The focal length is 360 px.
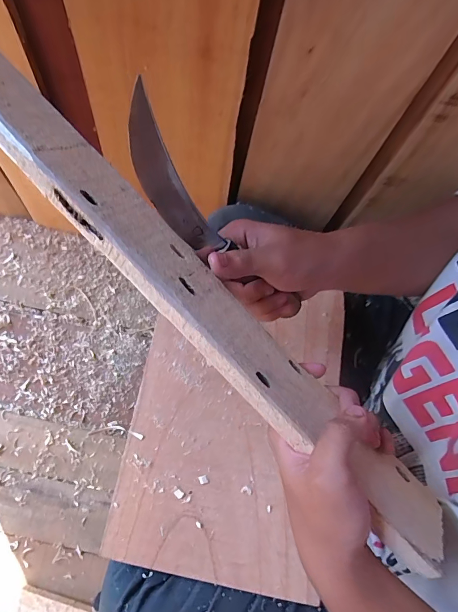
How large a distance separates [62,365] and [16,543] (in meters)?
0.28

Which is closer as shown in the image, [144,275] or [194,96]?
[144,275]

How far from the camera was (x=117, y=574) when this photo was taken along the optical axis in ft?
1.03

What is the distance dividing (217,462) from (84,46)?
0.41 meters

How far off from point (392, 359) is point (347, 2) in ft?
0.95

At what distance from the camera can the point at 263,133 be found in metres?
0.42

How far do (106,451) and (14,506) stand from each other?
165 mm

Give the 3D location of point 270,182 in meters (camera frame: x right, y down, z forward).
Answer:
(0.046, -0.143, 0.487)

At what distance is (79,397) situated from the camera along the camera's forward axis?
0.56 meters

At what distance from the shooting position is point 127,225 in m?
0.24

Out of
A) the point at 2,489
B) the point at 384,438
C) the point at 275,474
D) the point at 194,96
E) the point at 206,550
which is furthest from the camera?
the point at 2,489

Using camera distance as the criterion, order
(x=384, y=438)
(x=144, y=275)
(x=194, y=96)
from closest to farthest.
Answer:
(x=144, y=275)
(x=384, y=438)
(x=194, y=96)

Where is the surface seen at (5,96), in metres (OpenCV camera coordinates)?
(-0.147, -0.132, 0.243)

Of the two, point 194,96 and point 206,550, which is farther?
point 194,96

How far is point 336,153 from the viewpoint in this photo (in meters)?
0.44

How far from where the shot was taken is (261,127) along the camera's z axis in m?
0.42

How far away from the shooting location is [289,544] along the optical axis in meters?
0.32

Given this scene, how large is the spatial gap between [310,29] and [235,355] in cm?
27.0

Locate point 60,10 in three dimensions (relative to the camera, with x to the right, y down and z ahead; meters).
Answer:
(-0.160, -0.266, 0.367)

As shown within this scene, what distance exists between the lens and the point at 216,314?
245 millimetres

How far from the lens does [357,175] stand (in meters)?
0.46

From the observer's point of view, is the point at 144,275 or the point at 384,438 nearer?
the point at 144,275

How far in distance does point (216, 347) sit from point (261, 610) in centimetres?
28.1
